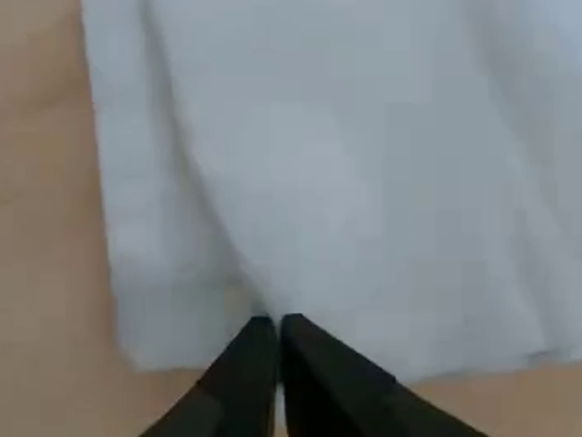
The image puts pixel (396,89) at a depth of 0.136 m.
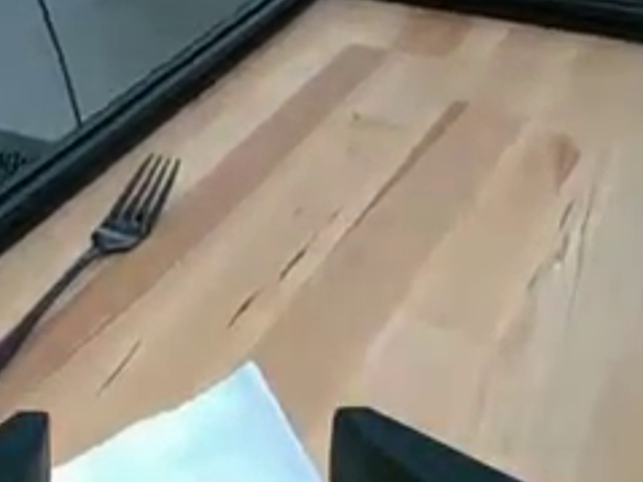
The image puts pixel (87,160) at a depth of 0.472 m.
